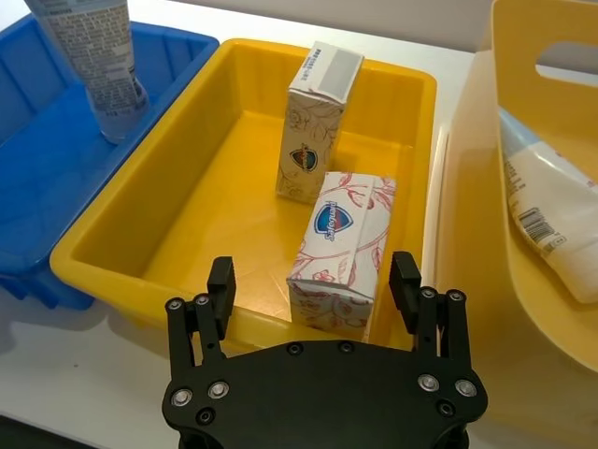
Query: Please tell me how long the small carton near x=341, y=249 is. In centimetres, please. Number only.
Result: 7.2
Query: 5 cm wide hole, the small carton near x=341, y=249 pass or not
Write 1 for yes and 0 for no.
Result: 1
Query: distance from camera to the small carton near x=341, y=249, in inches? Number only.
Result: 5.7
